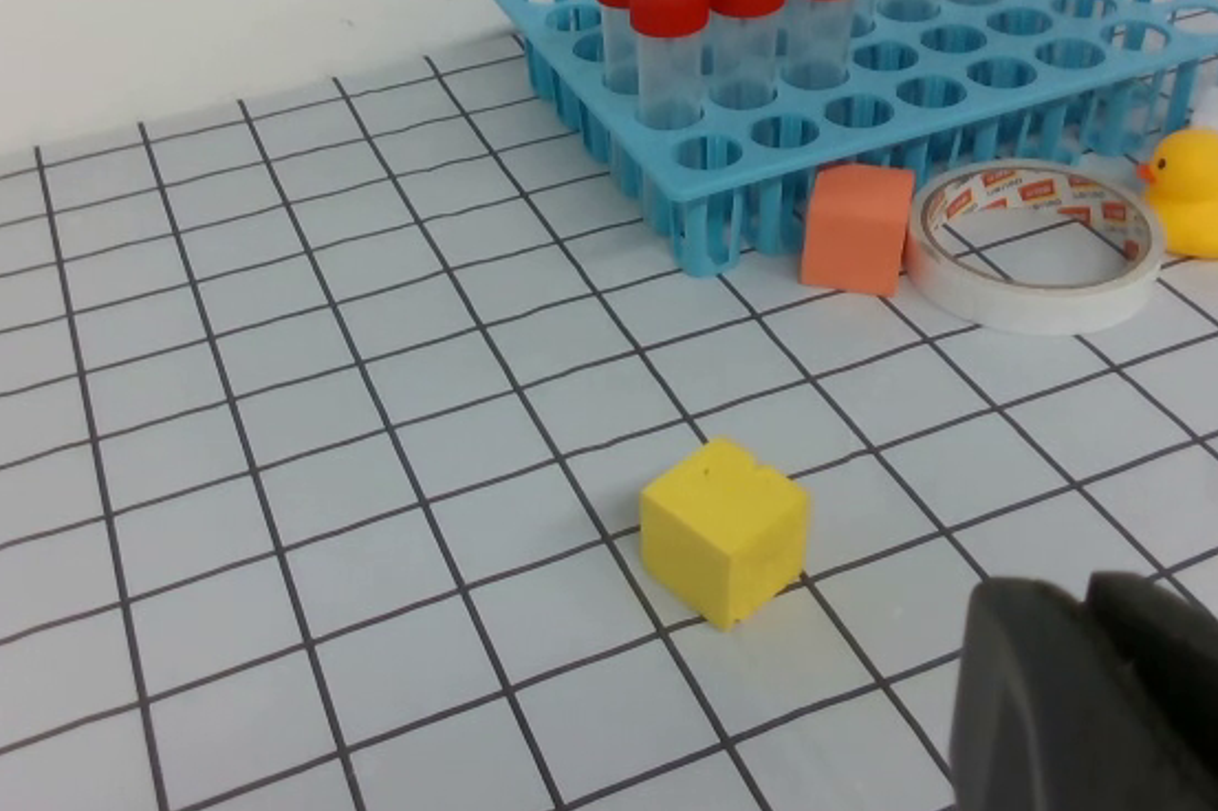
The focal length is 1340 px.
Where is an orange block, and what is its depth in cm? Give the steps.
Location: (855, 219)
Edge pixels: (846, 290), (865, 166)
Apparent size = √((865 - 846)² + (290 - 166)²) = 125 px
Actual size ≈ 4.8 cm
Depth = focal length · actual size / apparent size = 1340 · 4.8 / 125 = 51.5 cm
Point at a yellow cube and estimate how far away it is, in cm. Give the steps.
Location: (723, 518)
Edge pixels: (668, 471), (784, 587)
Apparent size = √((784 - 668)² + (587 - 471)²) = 164 px
Actual size ≈ 4.9 cm
Depth = focal length · actual size / apparent size = 1340 · 4.9 / 164 = 40.0 cm
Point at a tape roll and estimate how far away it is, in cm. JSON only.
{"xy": [974, 296], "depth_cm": 49.4}
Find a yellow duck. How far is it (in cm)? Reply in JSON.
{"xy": [1203, 203], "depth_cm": 51.1}
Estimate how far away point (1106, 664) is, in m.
0.095
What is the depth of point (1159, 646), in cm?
9.9
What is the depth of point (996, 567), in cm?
40.3
